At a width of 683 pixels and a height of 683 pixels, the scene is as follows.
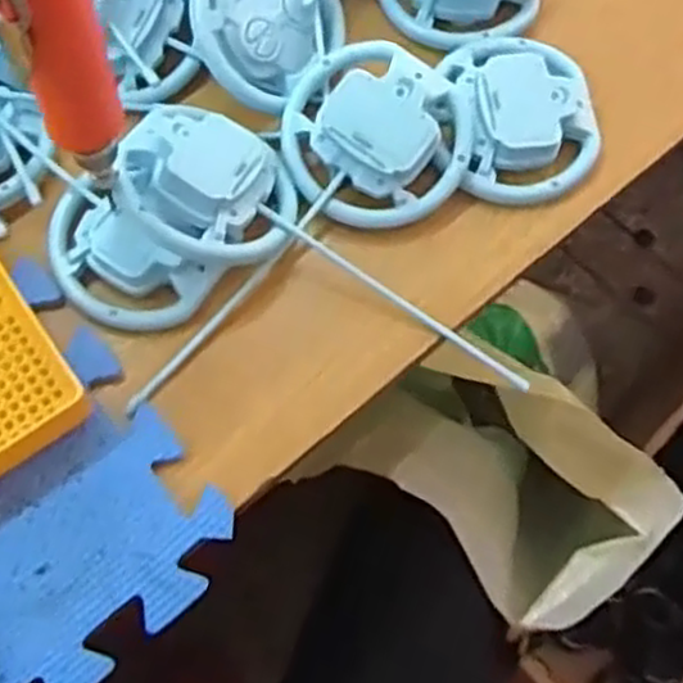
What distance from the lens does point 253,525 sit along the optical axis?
96.1 cm

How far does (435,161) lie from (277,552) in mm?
567

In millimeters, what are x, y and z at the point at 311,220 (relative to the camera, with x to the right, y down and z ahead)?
(-17, -69, 512)

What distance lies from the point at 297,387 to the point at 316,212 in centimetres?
9.7

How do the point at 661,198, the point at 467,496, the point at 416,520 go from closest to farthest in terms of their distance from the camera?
the point at 416,520, the point at 467,496, the point at 661,198

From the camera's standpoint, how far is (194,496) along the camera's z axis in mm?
451

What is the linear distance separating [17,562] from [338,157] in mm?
265

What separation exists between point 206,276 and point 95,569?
15.9cm

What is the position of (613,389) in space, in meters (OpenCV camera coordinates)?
(0.375, 0.065, 1.308)

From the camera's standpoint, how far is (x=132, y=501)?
0.45 m

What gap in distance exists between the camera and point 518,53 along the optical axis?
0.53 metres

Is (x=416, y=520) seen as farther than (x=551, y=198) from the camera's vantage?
Yes

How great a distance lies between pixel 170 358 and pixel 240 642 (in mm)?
554

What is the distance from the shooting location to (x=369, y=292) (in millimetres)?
497

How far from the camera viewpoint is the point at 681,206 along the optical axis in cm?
145.7

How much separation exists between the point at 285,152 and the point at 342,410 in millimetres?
148

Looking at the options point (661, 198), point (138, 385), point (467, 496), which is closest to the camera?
point (138, 385)

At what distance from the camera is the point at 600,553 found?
29.62 inches

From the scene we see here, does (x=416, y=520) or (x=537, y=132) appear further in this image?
(x=416, y=520)

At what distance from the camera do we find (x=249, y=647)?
95.7 centimetres

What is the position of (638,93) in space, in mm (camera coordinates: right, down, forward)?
(180, -151, 559)

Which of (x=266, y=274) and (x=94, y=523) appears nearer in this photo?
(x=94, y=523)

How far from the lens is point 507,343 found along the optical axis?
1.02 m
